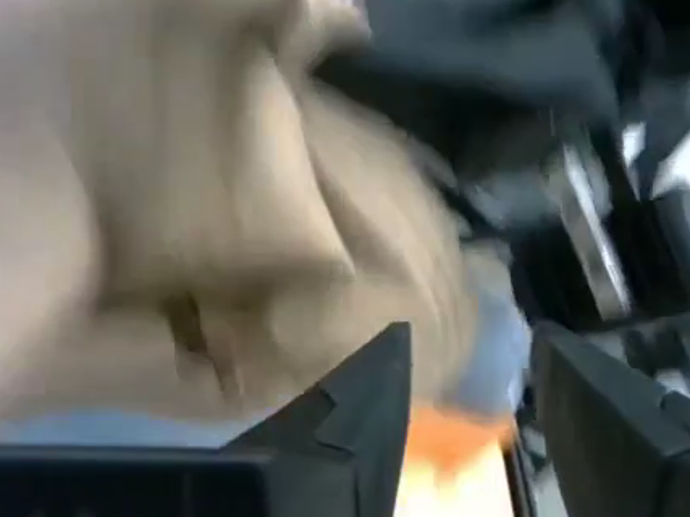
Q: Looking at this photo, what's the depth of pixel (x=353, y=99)? Round it.
A: 14 cm
Q: How far back from the lens is pixel (x=293, y=163)? Round it.
A: 13 cm
Q: Need the closer of pixel (x=618, y=275) and pixel (x=548, y=298) to the camera.
A: pixel (x=618, y=275)
Q: How much greater is the camera distance to pixel (x=422, y=168) than to pixel (x=454, y=39)? Round it.
A: 3 cm
Q: Roughly how far is pixel (x=566, y=139) from pixel (x=293, y=163) in the actual scene? Round it.
A: 8 cm
Q: Distance from pixel (x=454, y=39) to pixel (x=618, y=275)? Round it.
A: 9 cm
